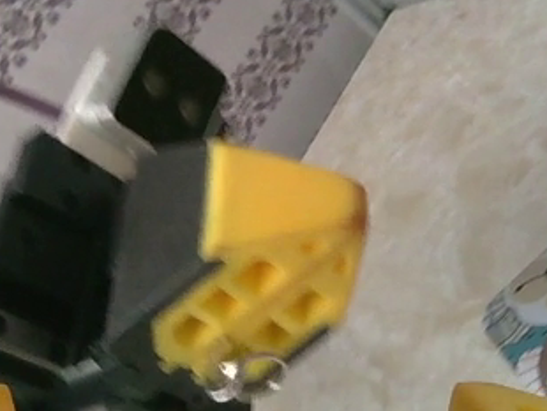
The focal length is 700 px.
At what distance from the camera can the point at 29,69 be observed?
0.725 m

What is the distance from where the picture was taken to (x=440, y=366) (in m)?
0.456

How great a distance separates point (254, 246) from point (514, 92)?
0.458 meters

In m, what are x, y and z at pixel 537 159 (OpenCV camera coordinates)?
(0.184, -0.033, 0.496)

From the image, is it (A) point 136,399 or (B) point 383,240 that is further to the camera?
(B) point 383,240

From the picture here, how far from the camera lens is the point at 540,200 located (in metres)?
0.471

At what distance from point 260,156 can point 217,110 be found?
91 mm

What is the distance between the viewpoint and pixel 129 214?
195 millimetres

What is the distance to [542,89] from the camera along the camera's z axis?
53.6 centimetres

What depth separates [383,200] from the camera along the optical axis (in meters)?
0.618

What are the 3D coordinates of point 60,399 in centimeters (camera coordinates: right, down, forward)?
(-6.2, 5.6, 20.1)

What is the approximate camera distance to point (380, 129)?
696 mm

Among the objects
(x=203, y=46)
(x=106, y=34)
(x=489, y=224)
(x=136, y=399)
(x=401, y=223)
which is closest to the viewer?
(x=136, y=399)

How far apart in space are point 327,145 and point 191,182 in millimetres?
595

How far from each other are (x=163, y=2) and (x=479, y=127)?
0.405 meters

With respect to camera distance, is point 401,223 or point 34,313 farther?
point 401,223

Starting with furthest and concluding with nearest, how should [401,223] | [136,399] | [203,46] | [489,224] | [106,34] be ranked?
[203,46] → [106,34] → [401,223] → [489,224] → [136,399]

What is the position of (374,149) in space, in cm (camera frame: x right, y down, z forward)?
(9.8, -5.6, 68.4)

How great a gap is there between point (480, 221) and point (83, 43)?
474 mm

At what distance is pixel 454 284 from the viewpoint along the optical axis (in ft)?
1.603

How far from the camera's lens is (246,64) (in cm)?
84.1

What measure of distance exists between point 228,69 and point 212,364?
681 millimetres

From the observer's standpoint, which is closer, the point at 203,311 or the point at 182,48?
the point at 203,311
